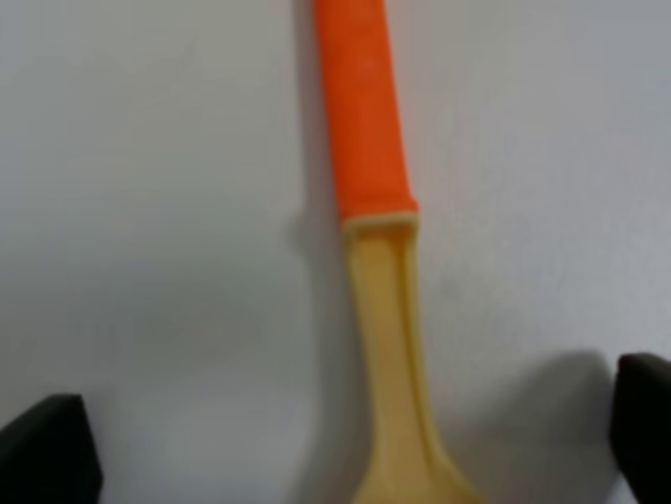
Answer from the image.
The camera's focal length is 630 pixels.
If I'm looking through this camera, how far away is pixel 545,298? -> 129 mm or so.
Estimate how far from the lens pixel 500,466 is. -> About 124 mm.
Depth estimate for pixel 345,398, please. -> Depth: 128 mm.
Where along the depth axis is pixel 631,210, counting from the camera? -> Its depth is about 132 mm.
